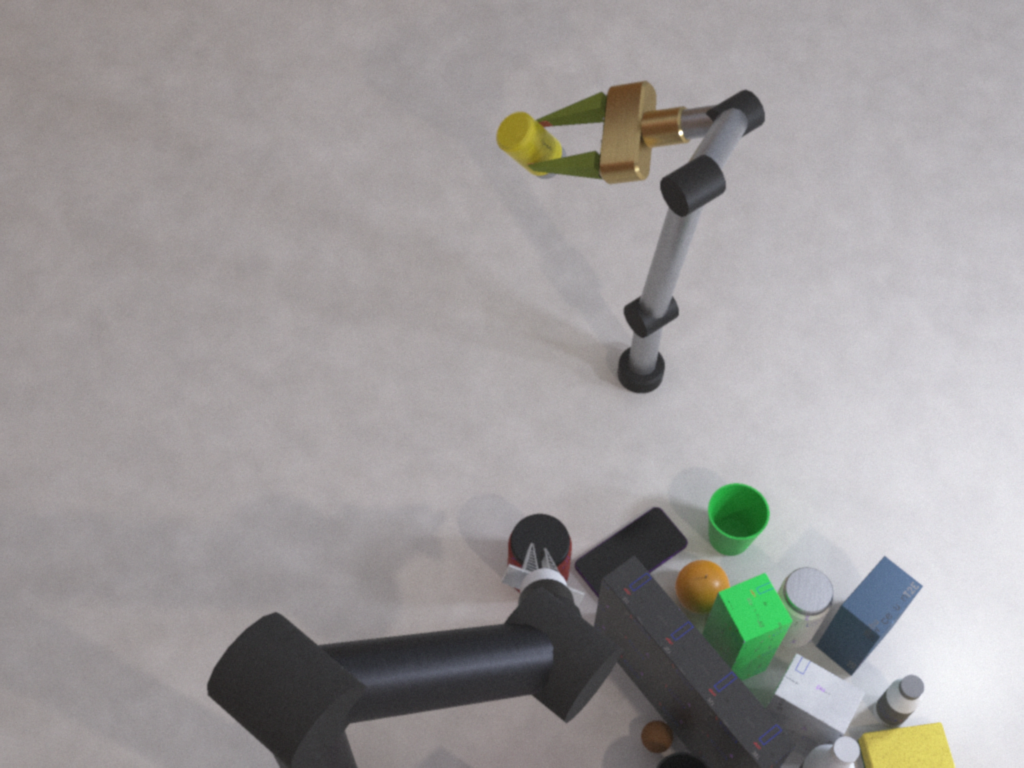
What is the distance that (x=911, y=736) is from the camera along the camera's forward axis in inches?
71.14

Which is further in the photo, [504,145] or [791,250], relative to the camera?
[791,250]

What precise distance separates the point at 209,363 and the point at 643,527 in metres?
0.717

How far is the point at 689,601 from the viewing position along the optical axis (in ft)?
6.179

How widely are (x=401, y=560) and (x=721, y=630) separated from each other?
1.561ft

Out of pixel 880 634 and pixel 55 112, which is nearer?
pixel 880 634

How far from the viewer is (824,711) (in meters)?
1.700

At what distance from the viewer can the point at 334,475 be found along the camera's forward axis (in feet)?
6.657

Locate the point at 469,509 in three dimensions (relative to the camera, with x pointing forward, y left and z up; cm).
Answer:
(200.3, 6.2, -18.4)

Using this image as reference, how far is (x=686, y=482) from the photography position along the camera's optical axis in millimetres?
2027

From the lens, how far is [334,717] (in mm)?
1263

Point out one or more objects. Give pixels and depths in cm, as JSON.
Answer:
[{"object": "jar", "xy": [528, 142], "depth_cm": 194.4}]

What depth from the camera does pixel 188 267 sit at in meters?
2.210

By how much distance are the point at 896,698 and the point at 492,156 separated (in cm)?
110.5

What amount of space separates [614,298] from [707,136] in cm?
48.6

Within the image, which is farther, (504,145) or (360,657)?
(504,145)

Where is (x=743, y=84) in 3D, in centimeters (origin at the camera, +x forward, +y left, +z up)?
(240.6, -40.8, 52.8)

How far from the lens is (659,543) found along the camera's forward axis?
197.0 cm
